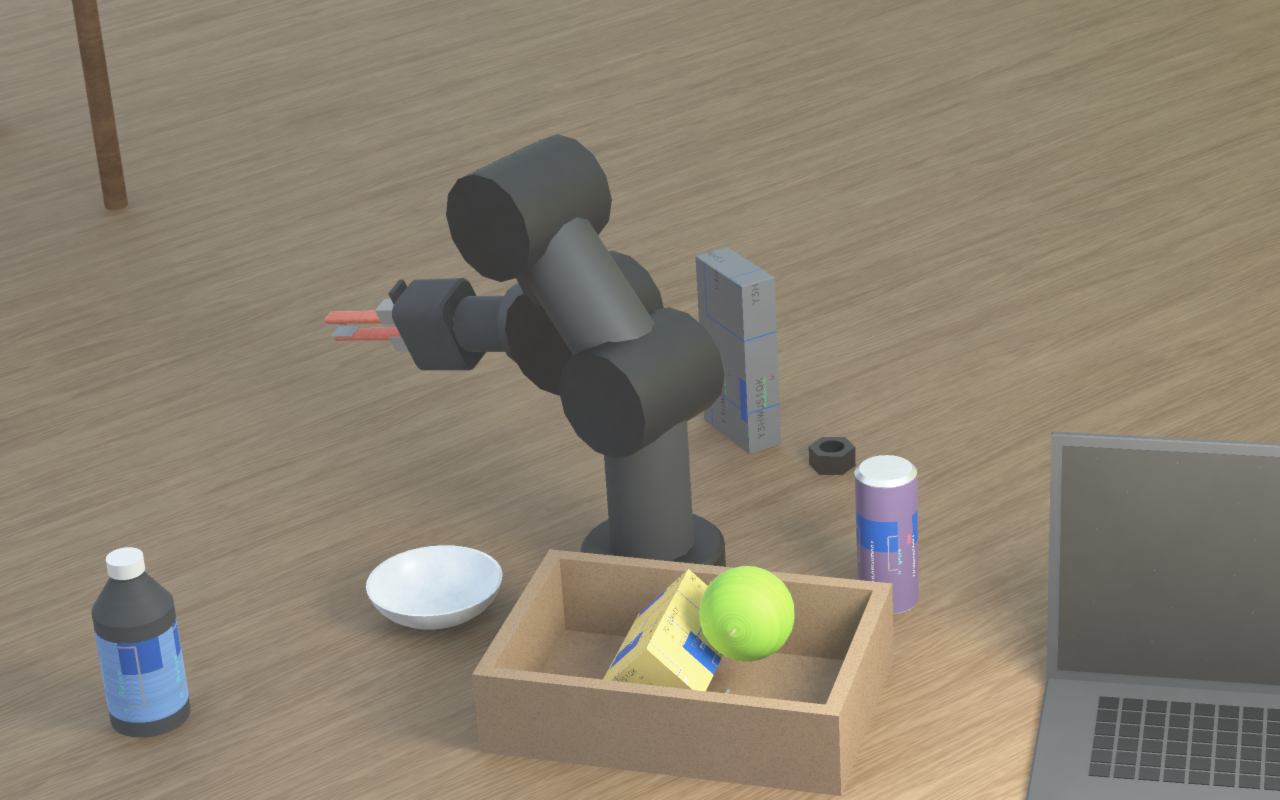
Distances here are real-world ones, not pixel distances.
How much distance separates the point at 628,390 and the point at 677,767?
1.075ft

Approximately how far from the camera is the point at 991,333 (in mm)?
2895

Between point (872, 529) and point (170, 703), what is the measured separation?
1.989 feet

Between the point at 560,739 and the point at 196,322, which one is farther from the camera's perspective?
the point at 196,322

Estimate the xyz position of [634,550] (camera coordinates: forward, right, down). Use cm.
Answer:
(245.1, -0.5, 13.2)

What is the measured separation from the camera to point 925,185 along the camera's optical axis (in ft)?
10.658

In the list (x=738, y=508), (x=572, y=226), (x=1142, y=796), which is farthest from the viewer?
(x=738, y=508)

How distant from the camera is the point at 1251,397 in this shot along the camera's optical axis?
273.7 cm

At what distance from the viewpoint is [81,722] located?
7.696 feet

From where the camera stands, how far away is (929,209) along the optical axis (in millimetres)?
3187

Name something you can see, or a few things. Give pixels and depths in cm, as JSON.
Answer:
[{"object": "bottle", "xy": [139, 650], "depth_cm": 228.2}, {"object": "box", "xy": [742, 347], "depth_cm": 264.4}]

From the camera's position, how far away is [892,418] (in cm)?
274.2

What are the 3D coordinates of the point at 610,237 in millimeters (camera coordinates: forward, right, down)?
(3170, -33, -184)

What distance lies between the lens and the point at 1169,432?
268.3 cm

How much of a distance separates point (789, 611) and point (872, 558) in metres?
0.165

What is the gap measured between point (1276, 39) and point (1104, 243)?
2.217 ft

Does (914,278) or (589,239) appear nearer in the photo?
(589,239)

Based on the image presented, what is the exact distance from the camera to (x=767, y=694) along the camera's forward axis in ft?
7.601
